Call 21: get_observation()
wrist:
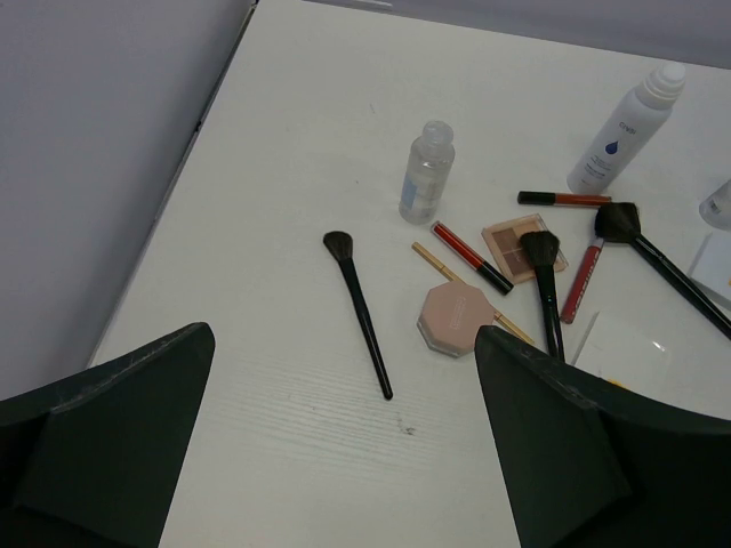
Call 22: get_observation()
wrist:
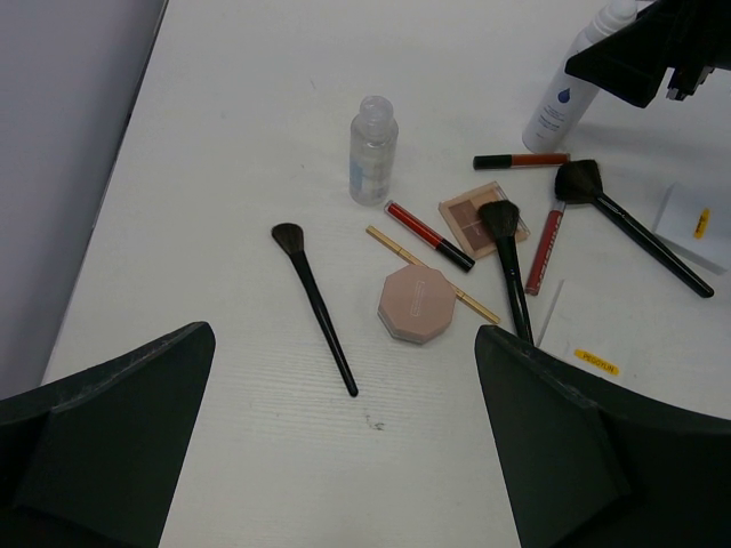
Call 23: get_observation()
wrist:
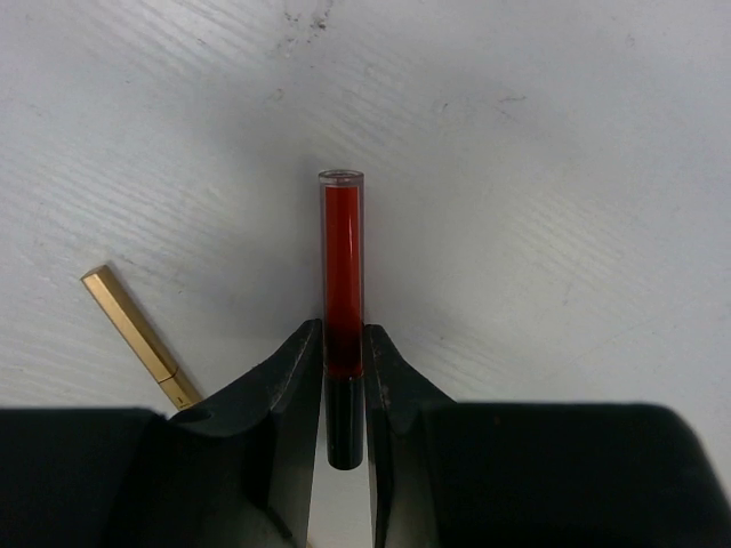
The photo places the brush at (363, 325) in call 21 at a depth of 41 cm.
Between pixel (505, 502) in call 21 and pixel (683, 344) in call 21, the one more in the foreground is pixel (505, 502) in call 21.
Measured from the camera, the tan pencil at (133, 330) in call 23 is 13 cm away.
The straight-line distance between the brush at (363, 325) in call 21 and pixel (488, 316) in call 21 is 11 cm.
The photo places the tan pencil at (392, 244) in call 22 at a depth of 43 cm.
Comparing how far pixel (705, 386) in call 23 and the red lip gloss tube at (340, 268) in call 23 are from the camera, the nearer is the red lip gloss tube at (340, 268) in call 23.
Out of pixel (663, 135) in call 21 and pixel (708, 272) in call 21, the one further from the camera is pixel (663, 135) in call 21.
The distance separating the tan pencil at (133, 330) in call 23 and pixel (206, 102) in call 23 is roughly 7 cm.
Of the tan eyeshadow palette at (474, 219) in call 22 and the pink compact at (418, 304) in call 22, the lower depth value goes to the pink compact.
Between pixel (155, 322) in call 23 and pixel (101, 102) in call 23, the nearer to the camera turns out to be pixel (101, 102) in call 23.
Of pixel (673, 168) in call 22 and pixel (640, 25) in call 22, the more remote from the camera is pixel (673, 168) in call 22.
